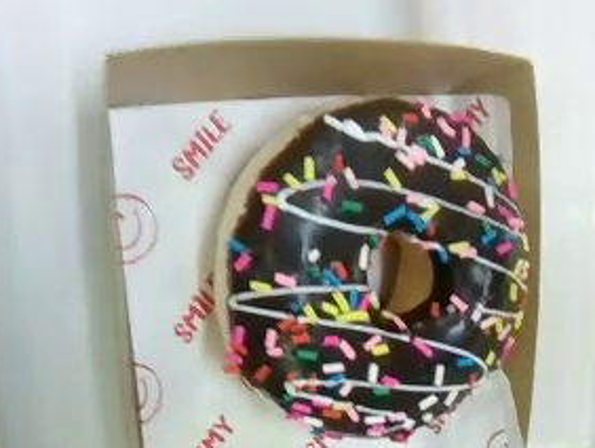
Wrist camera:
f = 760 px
depth to the point at (114, 280): 0.186 meters.
camera range to the point at (17, 9): 0.173 meters.
foreground pick, the point at (334, 227) vs the point at (555, 182): The point at (334, 227).
the point at (108, 140) depth from viewpoint: 0.184 meters.
the point at (469, 187) depth value: 0.197 meters.
Euclidean the point at (469, 187)–the point at (555, 182): 0.085 meters.
